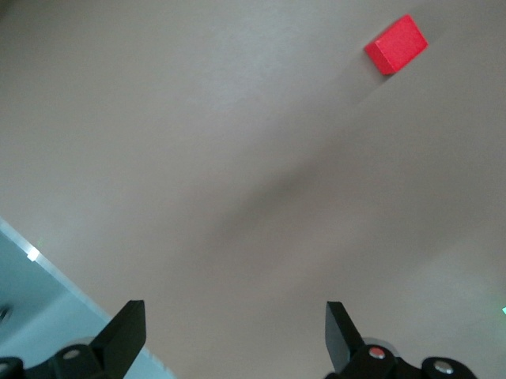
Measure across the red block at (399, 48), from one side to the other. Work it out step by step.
Real size ≈ 4.9 cm
Edge pixels: (385, 31), (409, 61)
Size in pixels = √((409 - 385)² + (61 - 31)²) = 38 px
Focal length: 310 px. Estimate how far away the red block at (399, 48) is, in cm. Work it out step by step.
Depth = focal length · real size / size in pixels = 310 · 4.9 / 38 = 40.0 cm
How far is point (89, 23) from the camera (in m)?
0.423
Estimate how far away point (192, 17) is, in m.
0.418
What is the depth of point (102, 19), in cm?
42.1
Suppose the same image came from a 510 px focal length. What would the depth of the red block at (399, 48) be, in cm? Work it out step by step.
Depth = focal length · real size / size in pixels = 510 · 4.9 / 38 = 65.8 cm
